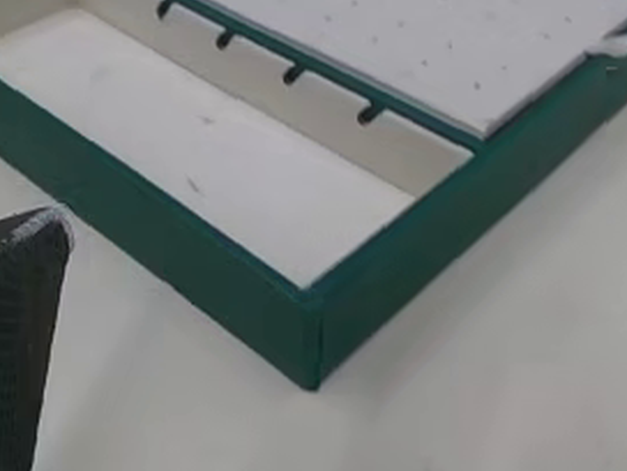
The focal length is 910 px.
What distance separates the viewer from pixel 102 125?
0.716 ft

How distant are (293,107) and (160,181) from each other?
3.6 centimetres

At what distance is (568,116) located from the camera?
20.1 centimetres

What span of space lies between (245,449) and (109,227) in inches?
2.33

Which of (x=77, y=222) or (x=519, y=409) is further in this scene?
(x=77, y=222)

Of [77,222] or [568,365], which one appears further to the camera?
[77,222]

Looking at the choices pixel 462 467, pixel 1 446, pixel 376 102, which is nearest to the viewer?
pixel 1 446

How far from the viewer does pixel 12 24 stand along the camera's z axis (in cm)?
24.5

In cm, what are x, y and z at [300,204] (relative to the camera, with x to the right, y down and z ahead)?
(-0.3, -0.7, 19.7)

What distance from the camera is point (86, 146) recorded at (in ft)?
0.597

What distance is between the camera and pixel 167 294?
0.598 feet

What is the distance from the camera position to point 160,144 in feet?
0.698

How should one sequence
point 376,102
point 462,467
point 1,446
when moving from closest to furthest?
point 1,446, point 462,467, point 376,102

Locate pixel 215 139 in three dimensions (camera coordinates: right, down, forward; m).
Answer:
(-0.023, -0.023, 0.213)

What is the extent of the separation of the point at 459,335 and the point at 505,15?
8.8cm

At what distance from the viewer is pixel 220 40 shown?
0.715 ft

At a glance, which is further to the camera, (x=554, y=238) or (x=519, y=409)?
(x=554, y=238)

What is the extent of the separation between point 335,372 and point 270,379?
0.039ft

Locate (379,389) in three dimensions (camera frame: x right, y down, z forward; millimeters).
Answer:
(12, 28, 166)

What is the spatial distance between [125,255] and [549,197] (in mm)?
95

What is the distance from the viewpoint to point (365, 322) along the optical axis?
0.552ft

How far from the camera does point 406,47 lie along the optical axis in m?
0.210
